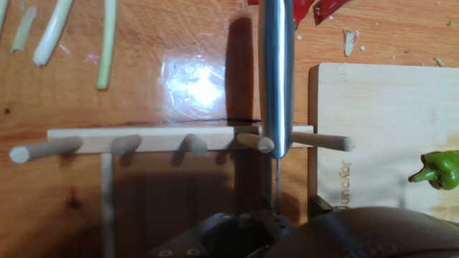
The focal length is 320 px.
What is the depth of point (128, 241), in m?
0.270
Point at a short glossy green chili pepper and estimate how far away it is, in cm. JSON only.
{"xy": [439, 172], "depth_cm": 28.8}
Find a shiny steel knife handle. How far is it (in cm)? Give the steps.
Position in the image: (276, 45)
Opposite edges: (259, 79), (293, 79)
Span in the image = 293 - 259 = 34 px
Physical span ≈ 2.0 cm
Distance = focal length · physical span / span in the image = 320 · 2.0 / 34 = 18.8 cm
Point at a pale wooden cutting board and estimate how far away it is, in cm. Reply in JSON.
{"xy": [388, 104], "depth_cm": 29.3}
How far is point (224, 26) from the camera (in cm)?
28.3
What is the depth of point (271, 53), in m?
0.190
